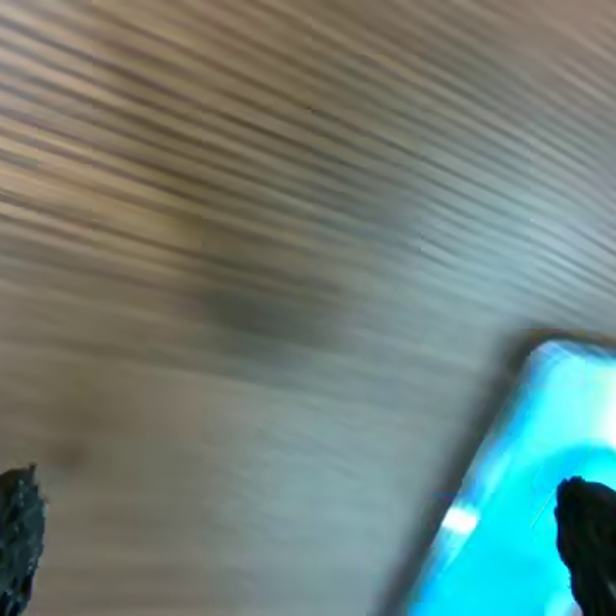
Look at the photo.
the phone L/R	Right.
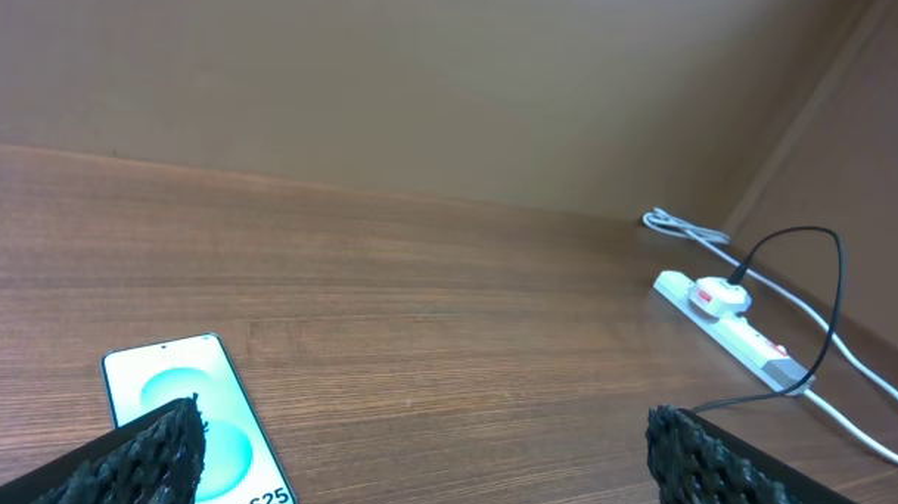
the phone L/R	Left.
